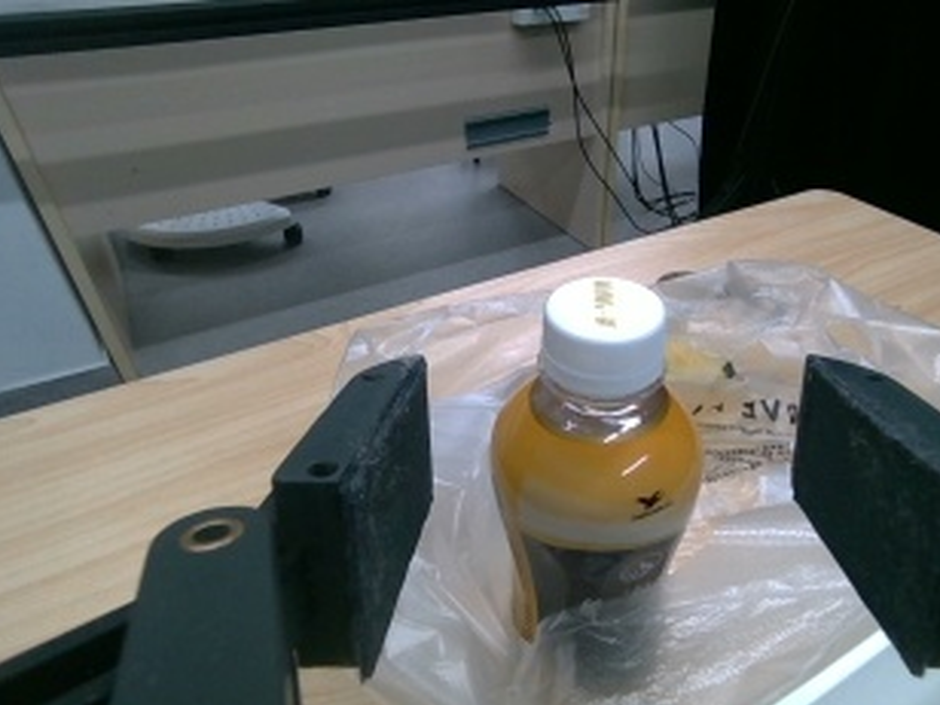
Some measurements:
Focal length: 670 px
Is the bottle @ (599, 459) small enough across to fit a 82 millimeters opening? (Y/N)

Y

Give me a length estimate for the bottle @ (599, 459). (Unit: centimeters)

8.4 centimeters

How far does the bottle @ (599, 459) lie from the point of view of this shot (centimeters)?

16.2 centimeters

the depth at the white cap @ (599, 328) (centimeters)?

15.2 centimeters

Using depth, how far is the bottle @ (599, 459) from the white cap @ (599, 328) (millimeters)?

33 millimeters

